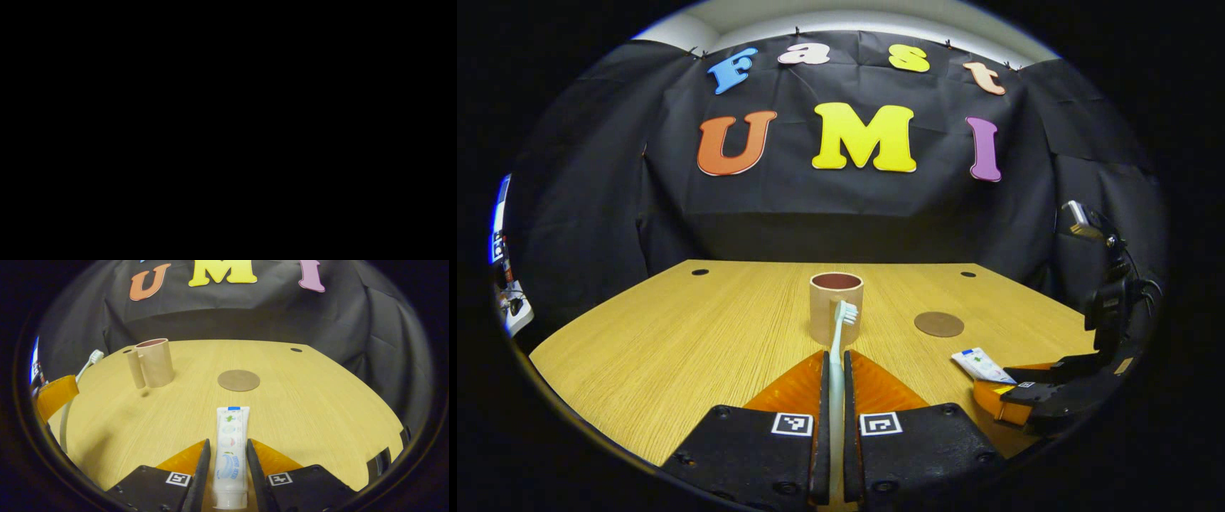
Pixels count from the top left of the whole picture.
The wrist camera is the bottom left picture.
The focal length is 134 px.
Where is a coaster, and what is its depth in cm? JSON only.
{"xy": [238, 380], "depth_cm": 29.5}
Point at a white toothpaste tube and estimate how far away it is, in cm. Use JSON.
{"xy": [231, 428], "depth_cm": 16.3}
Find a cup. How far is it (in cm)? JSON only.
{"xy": [154, 362], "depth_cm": 23.7}
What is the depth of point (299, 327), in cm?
57.4
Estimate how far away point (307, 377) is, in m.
0.31
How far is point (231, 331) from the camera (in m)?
0.64
